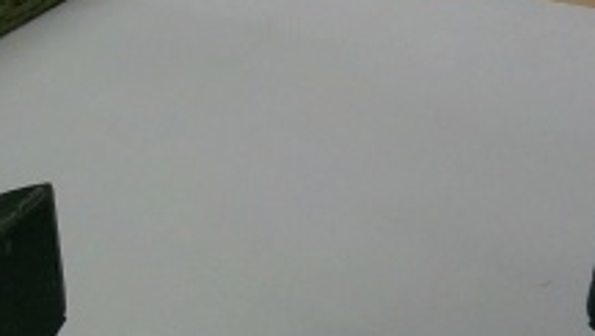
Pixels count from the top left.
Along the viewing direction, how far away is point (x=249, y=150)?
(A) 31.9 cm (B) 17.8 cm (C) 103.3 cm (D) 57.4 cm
A
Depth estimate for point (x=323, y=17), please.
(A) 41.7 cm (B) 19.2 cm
A
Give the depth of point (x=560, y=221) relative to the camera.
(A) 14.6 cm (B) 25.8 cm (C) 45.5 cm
B
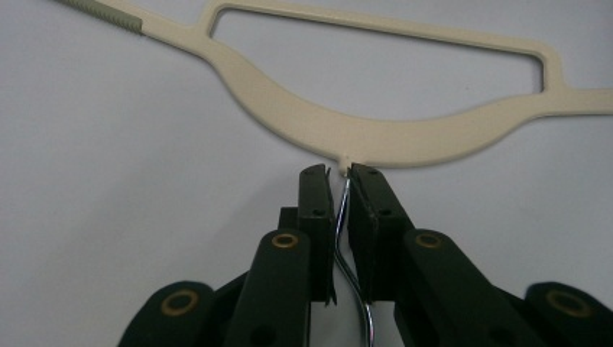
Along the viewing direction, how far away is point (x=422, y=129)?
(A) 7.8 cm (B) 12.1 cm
B
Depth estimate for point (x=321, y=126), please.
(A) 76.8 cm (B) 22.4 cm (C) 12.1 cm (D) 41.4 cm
C
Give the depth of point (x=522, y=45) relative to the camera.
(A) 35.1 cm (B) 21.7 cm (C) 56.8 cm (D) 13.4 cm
D
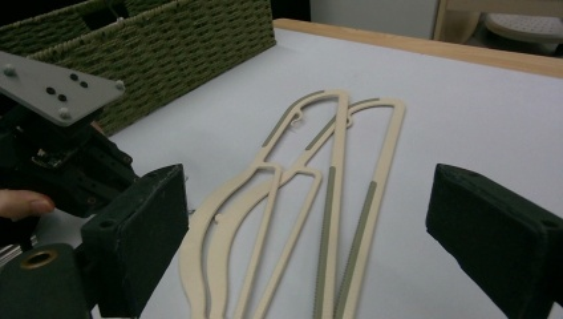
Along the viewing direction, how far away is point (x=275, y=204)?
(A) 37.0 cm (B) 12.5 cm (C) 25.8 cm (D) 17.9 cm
C
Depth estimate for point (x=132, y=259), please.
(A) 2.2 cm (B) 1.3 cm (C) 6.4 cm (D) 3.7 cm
C
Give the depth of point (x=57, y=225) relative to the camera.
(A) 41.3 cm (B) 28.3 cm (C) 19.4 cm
B
